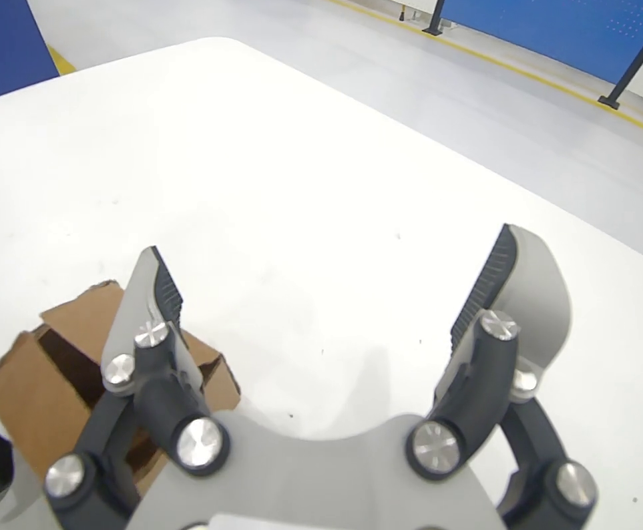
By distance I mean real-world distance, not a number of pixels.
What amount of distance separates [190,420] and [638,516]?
30.8 centimetres

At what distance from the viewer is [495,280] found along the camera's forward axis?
87 millimetres

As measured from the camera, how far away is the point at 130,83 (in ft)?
1.390

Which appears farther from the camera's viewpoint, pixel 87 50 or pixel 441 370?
pixel 87 50

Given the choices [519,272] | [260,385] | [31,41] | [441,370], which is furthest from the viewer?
[31,41]

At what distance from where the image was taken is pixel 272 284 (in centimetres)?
27.4

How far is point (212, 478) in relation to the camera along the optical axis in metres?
0.058

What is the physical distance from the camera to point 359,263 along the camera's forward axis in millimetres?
298

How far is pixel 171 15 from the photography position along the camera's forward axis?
2295 mm

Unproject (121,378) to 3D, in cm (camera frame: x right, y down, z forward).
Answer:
(-4.9, 2.8, 7.9)

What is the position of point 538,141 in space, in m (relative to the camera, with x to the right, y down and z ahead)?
(1.252, -0.699, 1.762)

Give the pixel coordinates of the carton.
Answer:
[35, 378]

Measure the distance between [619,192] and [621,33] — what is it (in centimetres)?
127.3

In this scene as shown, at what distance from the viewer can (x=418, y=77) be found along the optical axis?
2081 millimetres

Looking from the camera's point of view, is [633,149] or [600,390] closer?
[600,390]

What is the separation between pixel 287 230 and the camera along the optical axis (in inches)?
12.13

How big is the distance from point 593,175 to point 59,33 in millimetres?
3518

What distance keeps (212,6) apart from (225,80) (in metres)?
2.933
